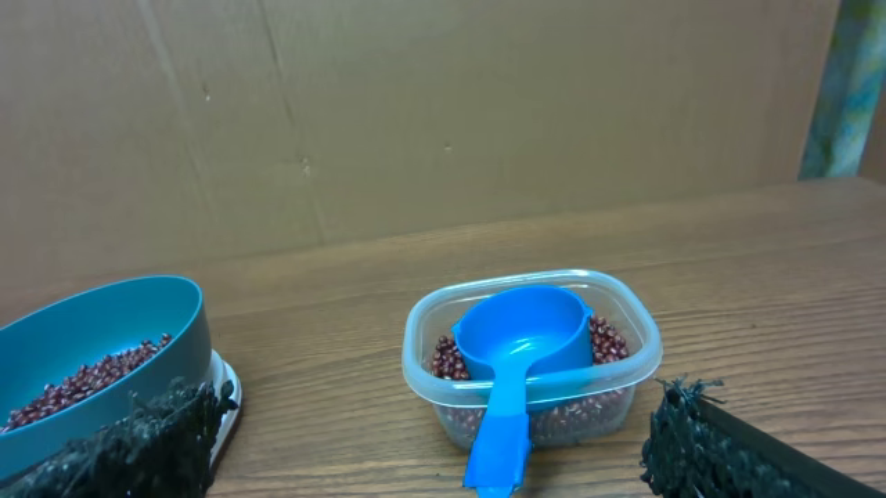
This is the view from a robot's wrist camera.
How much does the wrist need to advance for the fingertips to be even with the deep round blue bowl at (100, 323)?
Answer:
I'd say 23.5 cm.
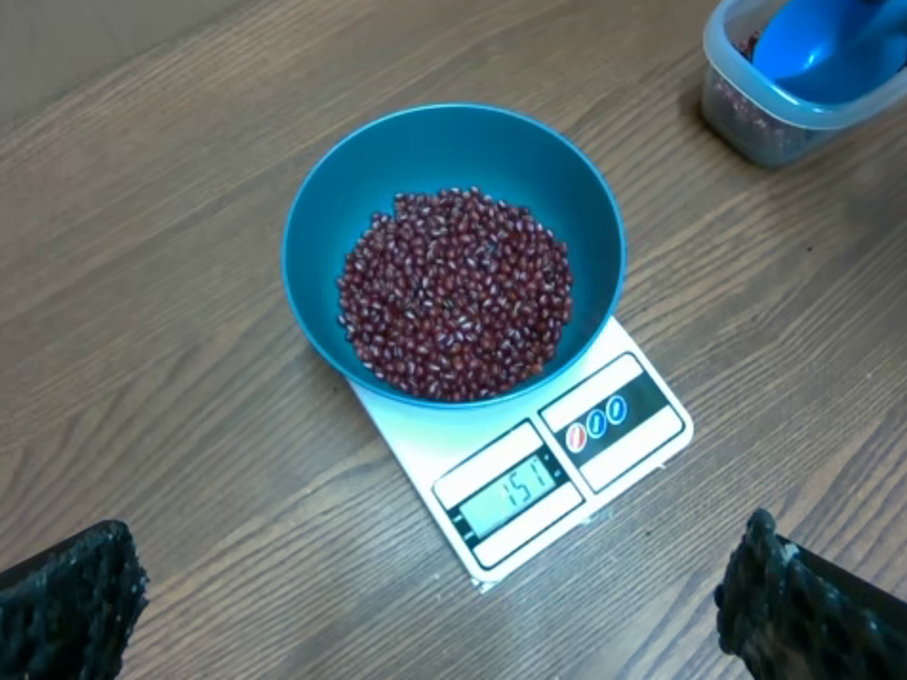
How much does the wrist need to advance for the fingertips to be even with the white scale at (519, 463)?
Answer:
I'd say 20.8 cm.
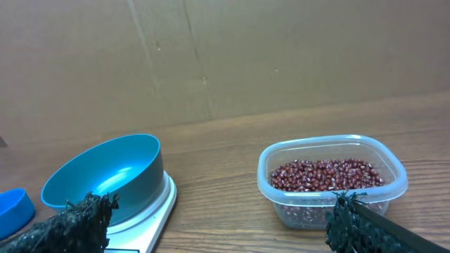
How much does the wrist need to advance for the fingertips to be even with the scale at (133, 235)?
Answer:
I'd say 14.2 cm.
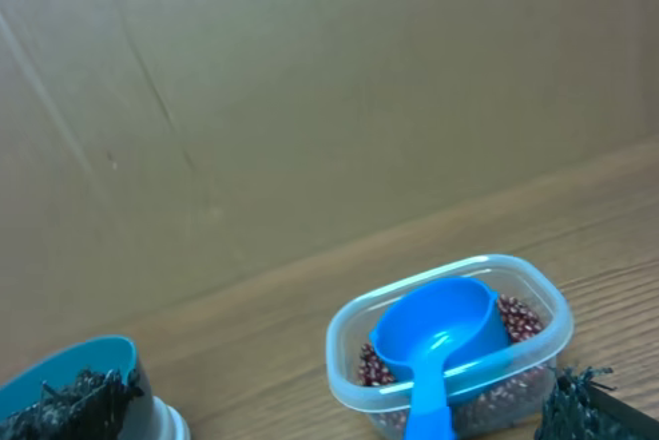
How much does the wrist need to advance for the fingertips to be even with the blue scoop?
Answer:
I'd say 20.5 cm.
